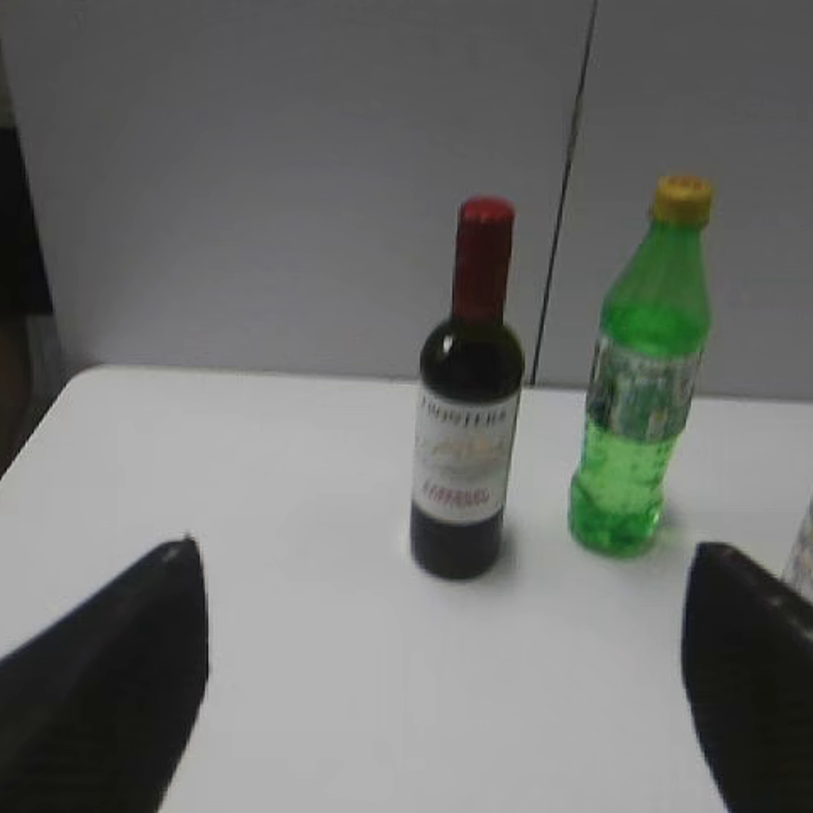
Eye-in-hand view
The green bottle at pixel column 656, row 312 width, in m? Answer in a sentence.
The estimated width of the green bottle at pixel column 656, row 312 is 0.059 metres.
how far away is the green bottle at pixel column 656, row 312 from the camera in this shot
In m, please. Answer in a sentence.
The camera depth at the green bottle at pixel column 656, row 312 is 0.469 metres.
